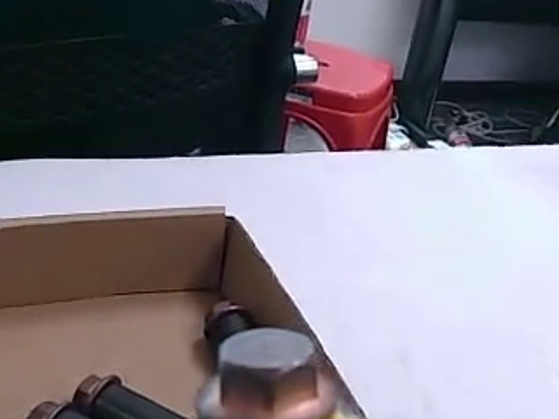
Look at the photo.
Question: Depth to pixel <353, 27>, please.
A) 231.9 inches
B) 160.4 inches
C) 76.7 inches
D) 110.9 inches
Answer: C)

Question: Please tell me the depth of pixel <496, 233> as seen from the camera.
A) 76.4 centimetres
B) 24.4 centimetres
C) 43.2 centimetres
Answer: C)

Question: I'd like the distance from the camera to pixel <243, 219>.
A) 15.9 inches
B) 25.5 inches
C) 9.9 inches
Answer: A)

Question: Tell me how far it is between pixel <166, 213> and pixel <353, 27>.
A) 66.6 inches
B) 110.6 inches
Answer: A)

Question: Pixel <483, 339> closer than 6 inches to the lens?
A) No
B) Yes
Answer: A)

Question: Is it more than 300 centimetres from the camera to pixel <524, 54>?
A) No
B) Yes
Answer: A)

